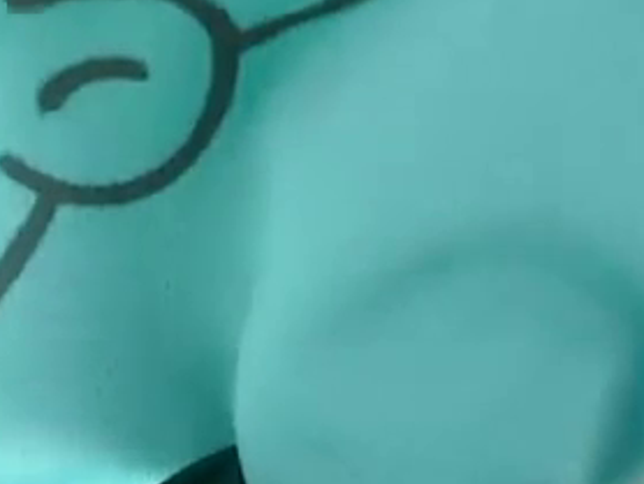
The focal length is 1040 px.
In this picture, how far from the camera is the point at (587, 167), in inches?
4.2 in

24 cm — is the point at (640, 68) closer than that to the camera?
yes

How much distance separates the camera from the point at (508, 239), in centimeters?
10.8 cm

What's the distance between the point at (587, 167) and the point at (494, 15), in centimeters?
1.8 cm

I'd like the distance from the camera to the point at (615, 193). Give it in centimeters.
10.6 cm

